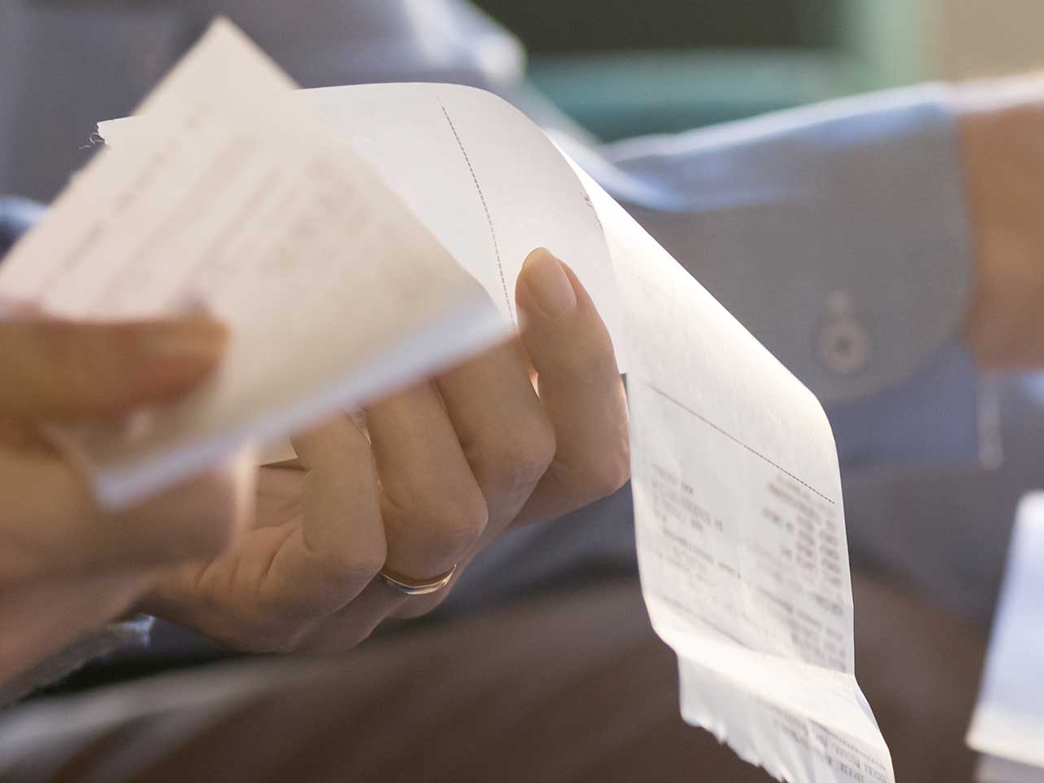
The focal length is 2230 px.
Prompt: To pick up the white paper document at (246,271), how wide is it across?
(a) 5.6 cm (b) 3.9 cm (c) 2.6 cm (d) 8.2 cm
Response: d

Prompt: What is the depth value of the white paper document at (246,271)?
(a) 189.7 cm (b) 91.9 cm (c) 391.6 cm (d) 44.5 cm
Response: d

